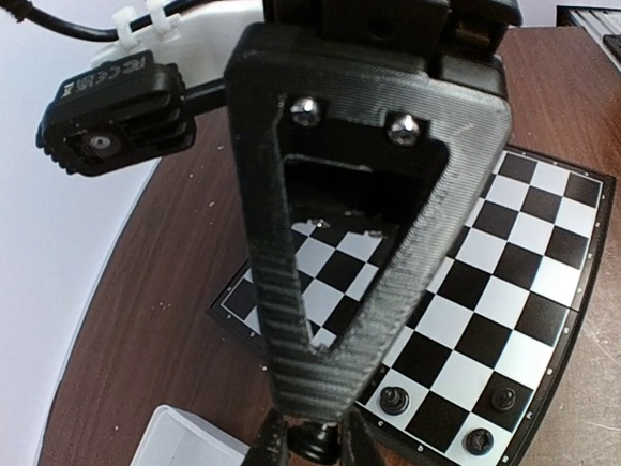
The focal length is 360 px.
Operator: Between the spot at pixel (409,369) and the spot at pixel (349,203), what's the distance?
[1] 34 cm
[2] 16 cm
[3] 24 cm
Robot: [2] 16 cm
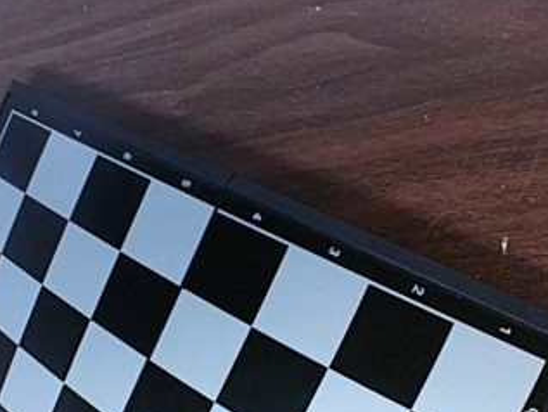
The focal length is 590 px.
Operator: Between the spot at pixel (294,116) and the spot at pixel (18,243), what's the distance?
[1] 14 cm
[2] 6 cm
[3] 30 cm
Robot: [1] 14 cm
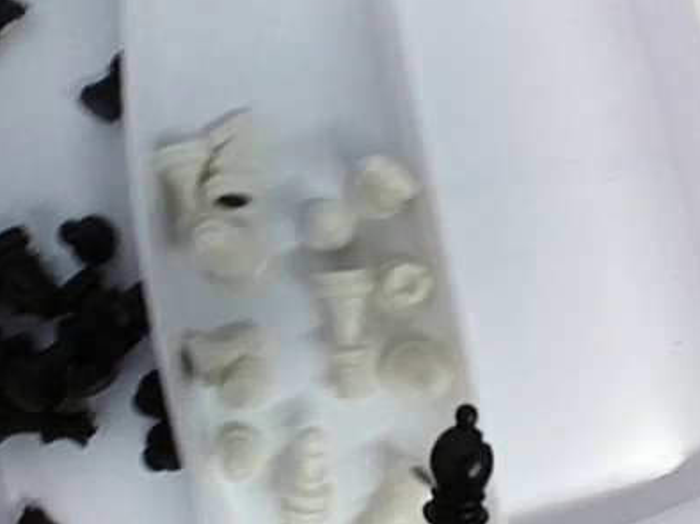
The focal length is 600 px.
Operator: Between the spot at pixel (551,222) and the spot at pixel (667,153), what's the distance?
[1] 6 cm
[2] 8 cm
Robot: [1] 6 cm
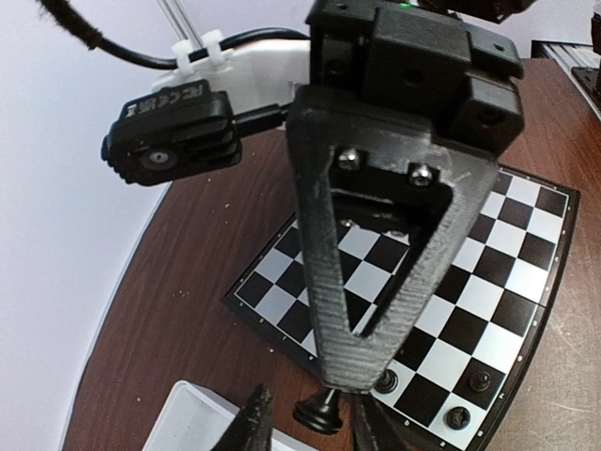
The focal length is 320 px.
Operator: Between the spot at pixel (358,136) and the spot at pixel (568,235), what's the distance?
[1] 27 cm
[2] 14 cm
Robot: [1] 27 cm
